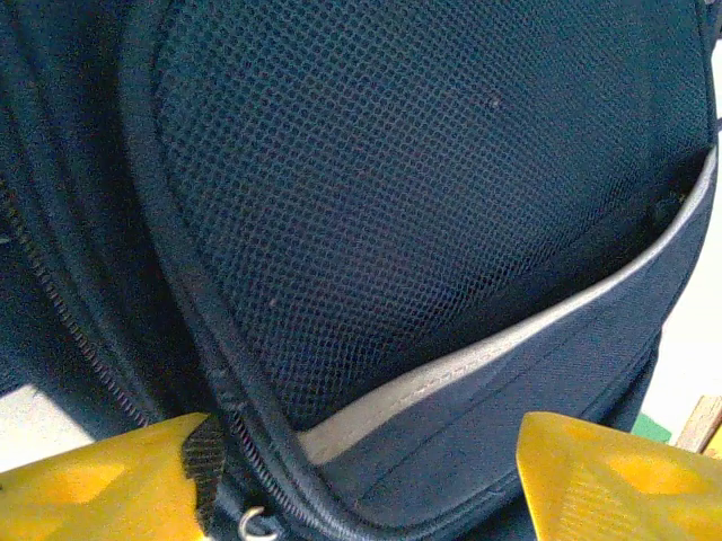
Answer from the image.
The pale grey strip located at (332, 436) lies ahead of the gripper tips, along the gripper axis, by 1 cm.
